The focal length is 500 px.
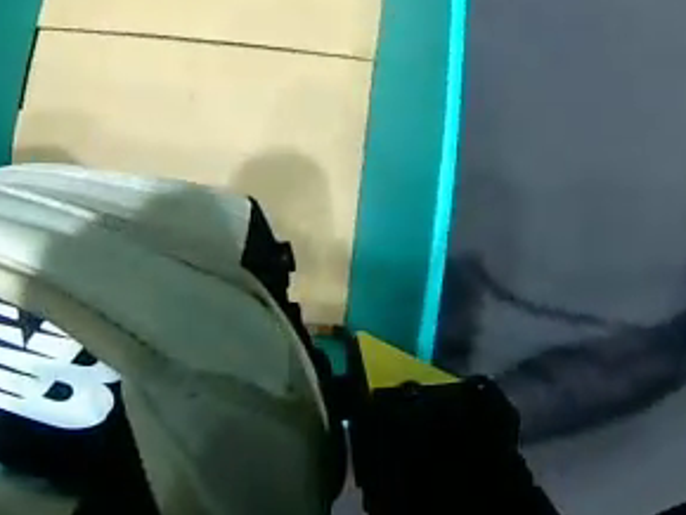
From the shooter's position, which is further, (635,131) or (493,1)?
(635,131)

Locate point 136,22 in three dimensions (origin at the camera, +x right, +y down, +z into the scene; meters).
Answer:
(-0.156, -0.169, 0.320)

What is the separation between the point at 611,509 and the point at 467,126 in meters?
0.49

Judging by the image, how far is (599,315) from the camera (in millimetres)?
436

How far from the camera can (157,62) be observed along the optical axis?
1.078 feet

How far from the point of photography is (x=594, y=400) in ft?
1.48

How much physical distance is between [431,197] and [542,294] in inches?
8.99

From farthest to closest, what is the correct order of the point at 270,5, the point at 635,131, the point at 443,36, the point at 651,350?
the point at 651,350 > the point at 635,131 > the point at 270,5 > the point at 443,36

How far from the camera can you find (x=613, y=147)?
0.41 meters

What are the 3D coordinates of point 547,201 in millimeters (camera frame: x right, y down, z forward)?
(177, -43, 407)

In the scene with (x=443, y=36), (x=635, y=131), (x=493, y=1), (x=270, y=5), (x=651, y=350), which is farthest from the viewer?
(x=651, y=350)

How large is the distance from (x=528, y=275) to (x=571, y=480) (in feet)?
0.83

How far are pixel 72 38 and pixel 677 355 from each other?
0.66 meters

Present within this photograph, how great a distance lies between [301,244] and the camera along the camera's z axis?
1.206ft

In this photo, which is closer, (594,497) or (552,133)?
(552,133)

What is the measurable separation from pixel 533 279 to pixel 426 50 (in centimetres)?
23.9

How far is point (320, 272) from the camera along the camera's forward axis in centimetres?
37.4

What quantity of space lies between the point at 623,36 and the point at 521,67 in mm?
135

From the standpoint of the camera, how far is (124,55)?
12.71 inches

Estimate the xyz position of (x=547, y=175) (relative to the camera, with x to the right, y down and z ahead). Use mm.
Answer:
(177, -65, 403)

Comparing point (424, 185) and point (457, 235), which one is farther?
point (457, 235)

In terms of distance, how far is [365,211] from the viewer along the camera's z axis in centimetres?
34.7

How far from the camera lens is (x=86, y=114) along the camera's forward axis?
12.76 inches
